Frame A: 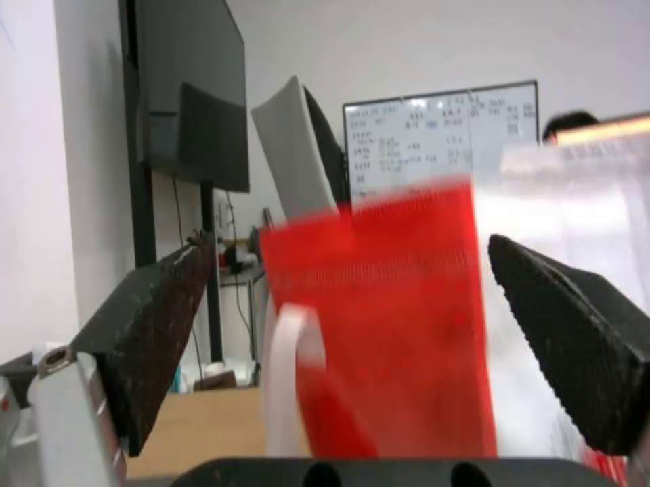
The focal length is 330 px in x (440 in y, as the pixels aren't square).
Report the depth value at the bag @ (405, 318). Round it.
16 cm
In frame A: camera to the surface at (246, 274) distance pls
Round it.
201 cm
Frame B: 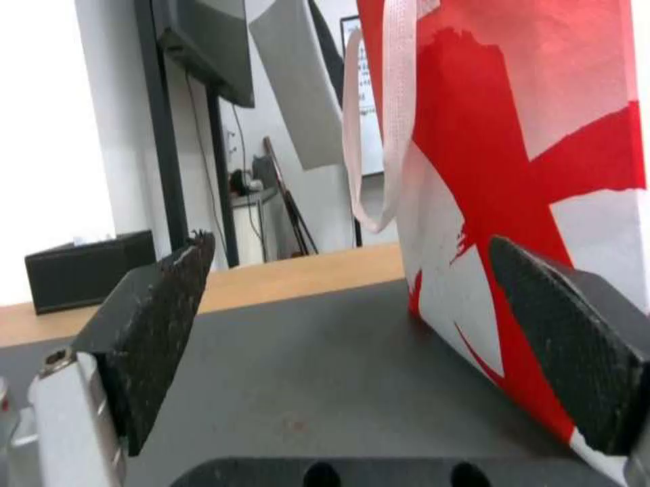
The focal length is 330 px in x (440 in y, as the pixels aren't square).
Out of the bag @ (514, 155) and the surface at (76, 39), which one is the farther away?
the surface at (76, 39)
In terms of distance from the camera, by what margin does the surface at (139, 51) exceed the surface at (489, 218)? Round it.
74 cm
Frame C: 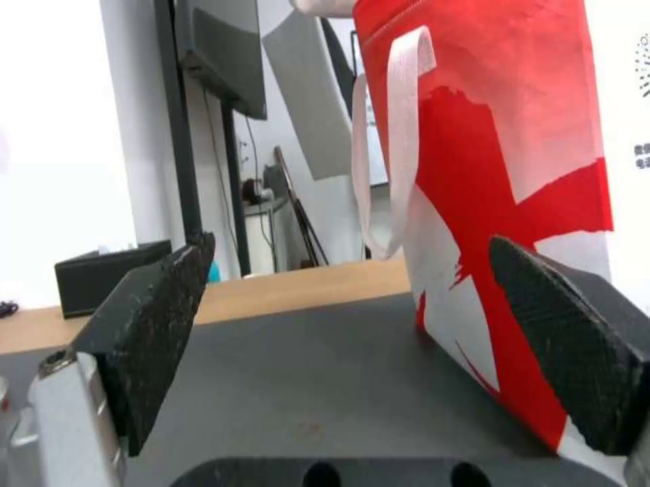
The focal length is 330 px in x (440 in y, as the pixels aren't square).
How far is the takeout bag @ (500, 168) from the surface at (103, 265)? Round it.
77 cm
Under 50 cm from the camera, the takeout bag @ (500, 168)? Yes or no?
yes
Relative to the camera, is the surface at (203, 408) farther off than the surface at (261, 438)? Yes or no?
yes
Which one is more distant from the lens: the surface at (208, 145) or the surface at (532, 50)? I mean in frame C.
the surface at (208, 145)
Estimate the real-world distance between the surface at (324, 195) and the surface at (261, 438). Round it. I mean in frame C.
274 cm
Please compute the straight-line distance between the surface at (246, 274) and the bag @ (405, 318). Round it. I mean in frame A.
193 cm
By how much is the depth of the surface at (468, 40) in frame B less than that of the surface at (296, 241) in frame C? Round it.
281 cm
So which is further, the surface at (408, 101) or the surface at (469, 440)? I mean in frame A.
the surface at (408, 101)
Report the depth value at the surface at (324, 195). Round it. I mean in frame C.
301 cm
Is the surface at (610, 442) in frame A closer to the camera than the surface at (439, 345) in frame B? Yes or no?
yes
